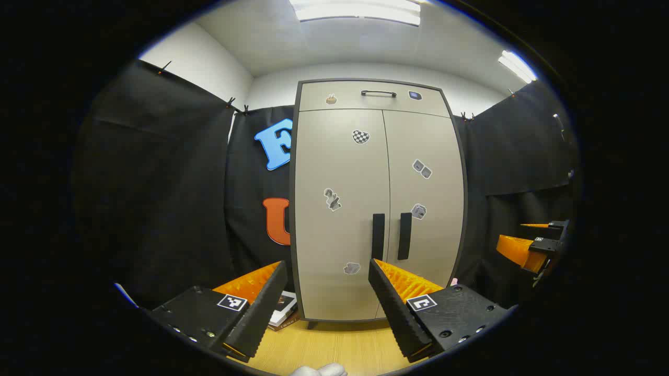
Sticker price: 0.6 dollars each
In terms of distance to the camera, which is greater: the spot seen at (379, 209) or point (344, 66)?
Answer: Point (344, 66).
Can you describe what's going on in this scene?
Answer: A robot gripper's black and orange fingers reach toward a pale cabinet with two doors, a top drawer and several stickers. Black cloth hangs around the area, with large blue and red letters on the left. Bright lights shine from the ceiling above.
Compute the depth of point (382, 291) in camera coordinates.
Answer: 101 mm.
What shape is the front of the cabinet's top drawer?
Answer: A wide, thin rectangle
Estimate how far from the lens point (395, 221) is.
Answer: 432 mm.
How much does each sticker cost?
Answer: Each sticker costs 0.6 dollars.
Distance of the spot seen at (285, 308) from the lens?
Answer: 516 mm.
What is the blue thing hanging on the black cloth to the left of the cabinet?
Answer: A large letter F
